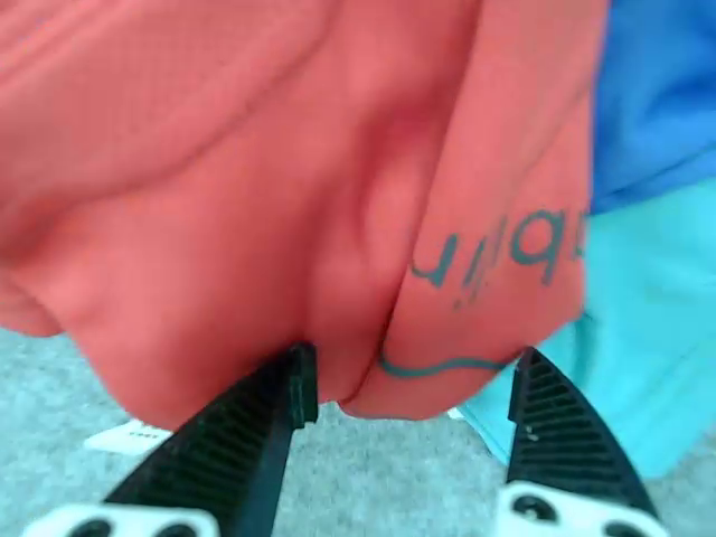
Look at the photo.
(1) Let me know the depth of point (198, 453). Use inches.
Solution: about 3.5 inches
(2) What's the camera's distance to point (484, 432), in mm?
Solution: about 158 millimetres
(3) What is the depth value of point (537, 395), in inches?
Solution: about 4.1 inches
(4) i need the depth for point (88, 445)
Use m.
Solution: about 0.176 metres
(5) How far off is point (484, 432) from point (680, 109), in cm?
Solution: about 10.3 centimetres
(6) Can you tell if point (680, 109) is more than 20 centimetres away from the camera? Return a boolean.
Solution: false
